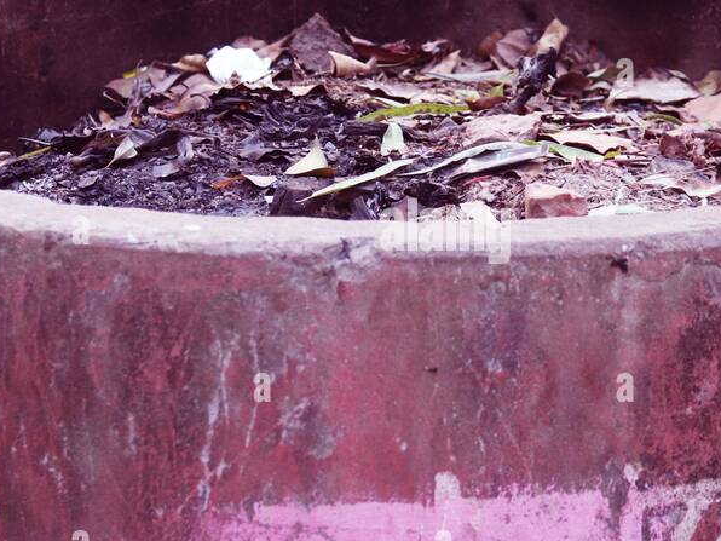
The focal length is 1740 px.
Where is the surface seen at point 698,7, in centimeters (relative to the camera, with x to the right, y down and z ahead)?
(59, -46, 303)

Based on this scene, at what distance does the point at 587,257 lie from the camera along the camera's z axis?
1657mm

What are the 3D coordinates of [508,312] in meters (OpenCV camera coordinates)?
(0.14, 0.04, 1.65)

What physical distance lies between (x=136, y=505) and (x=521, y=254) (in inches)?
17.7

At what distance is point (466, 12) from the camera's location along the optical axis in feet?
10.5

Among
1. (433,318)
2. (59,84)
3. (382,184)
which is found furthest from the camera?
(59,84)

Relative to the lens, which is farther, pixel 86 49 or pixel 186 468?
pixel 86 49

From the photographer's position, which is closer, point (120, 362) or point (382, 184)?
point (120, 362)

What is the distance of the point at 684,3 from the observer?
10.0ft

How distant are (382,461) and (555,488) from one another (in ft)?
0.57

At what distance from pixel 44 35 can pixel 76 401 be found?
1440mm

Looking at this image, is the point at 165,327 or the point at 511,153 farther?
the point at 511,153

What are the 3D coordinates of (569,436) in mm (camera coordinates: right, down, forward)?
(203, 161, 1682)

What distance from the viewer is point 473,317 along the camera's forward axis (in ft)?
5.42

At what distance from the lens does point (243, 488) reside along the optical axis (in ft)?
5.54

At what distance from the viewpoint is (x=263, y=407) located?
5.48 feet

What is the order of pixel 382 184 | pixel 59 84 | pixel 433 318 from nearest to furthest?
pixel 433 318
pixel 382 184
pixel 59 84

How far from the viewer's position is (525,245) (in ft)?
5.43

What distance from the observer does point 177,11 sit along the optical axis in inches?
124

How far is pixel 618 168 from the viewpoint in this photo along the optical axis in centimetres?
248

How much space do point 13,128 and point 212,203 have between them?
0.80 metres

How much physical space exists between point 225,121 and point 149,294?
43.9 inches

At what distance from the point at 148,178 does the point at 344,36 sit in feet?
2.59
